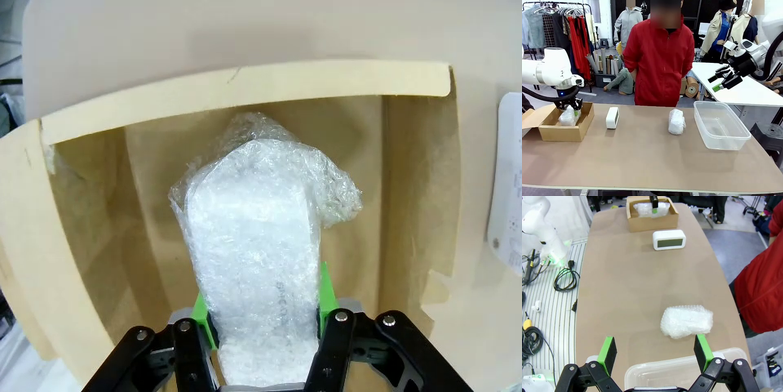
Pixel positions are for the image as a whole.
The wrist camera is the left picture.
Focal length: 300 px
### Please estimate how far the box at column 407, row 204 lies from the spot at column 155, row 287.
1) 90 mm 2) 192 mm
2)

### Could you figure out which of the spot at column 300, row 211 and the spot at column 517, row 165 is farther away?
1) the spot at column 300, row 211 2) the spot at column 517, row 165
2)

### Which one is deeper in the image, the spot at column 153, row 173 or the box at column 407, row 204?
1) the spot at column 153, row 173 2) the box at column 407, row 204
1)

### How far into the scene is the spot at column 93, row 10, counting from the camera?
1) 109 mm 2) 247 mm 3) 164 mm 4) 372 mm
3)

